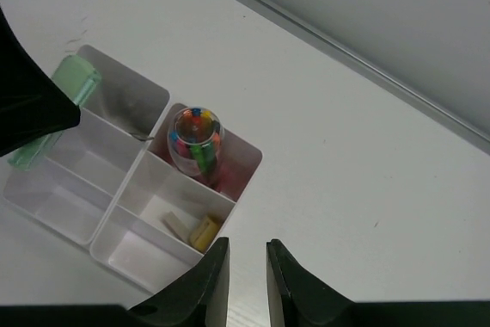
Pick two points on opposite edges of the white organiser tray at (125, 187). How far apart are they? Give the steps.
True size ≈ 15.5 cm
Edges: (87, 249), (174, 98)
Size in pixels = √((174 − 87)² + (249 − 98)²) = 174 px
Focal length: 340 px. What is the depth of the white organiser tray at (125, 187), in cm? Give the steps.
Distance = focal length × true size / size in pixels = 340 × 15.5 / 174 = 30.3 cm
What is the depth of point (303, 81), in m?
0.50
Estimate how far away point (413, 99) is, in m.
0.55
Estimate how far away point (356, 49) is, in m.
0.57
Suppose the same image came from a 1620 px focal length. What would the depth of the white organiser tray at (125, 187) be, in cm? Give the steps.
Distance = focal length × true size / size in pixels = 1620 × 15.5 / 174 = 144.3 cm
